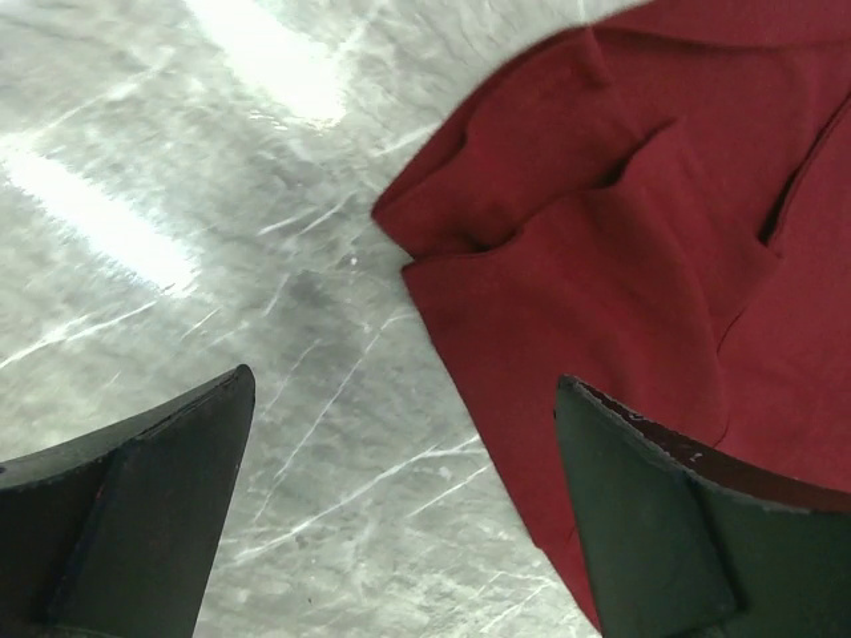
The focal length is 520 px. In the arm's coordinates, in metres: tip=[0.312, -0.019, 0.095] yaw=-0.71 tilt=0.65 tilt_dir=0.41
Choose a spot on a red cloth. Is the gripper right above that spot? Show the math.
Red cloth: at (621, 222)
Going straight down, the gripper lands at: (351, 308)
Error right in the picture ~ 0.115 m
Error up in the picture ~ 0.036 m
Picture right, in the arm's axes = (cos(yaw), sin(yaw)) = (cos(-0.71), sin(-0.71)) = (0.758, -0.652)
Picture up, in the arm's axes = (-sin(yaw), cos(yaw)) = (0.652, 0.758)
Move = error right * picture right + error up * picture up = 0.115 * (0.758, -0.652) + 0.036 * (0.652, 0.758) = (0.111, -0.048) m
New position = tip + move = (0.312, -0.019) + (0.111, -0.048) = (0.423, -0.067) m
Length of the move = sqrt(0.111**2 + (-0.048)**2) = 0.121 m
Lined up (within 0.02 m)? 0.121 >= 0.02, so no
